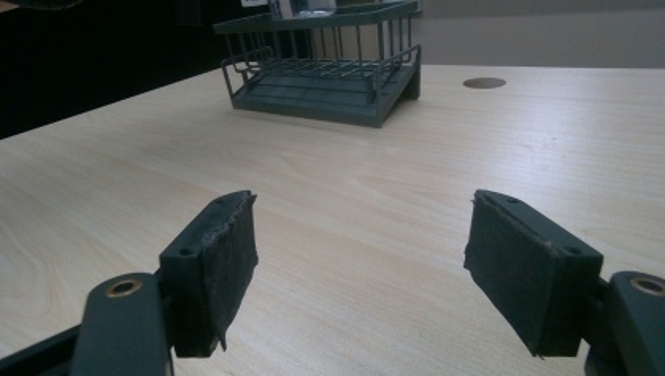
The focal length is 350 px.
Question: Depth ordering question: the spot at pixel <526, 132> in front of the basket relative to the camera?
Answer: Yes

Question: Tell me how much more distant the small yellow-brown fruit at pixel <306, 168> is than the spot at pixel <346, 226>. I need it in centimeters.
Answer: No small yellow-brown fruit in this image

